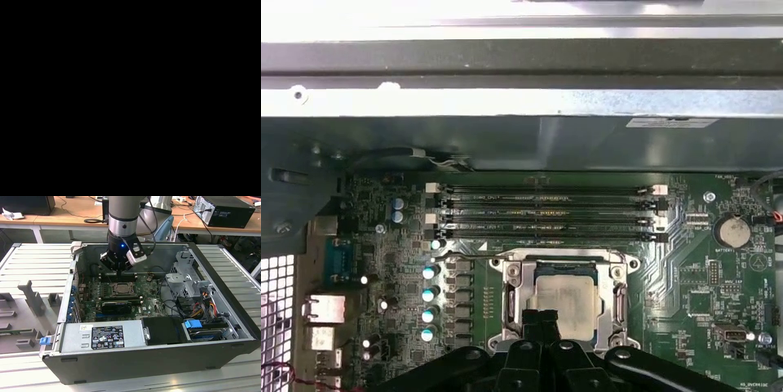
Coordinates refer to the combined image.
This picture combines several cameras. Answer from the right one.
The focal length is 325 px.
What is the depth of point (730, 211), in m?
0.219
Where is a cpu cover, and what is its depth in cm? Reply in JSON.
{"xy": [617, 305], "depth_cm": 21.3}
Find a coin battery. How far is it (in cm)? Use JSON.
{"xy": [732, 231], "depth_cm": 21.3}
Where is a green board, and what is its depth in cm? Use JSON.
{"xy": [685, 270], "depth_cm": 21.9}
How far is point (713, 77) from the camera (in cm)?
7.6
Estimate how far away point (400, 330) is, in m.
0.223
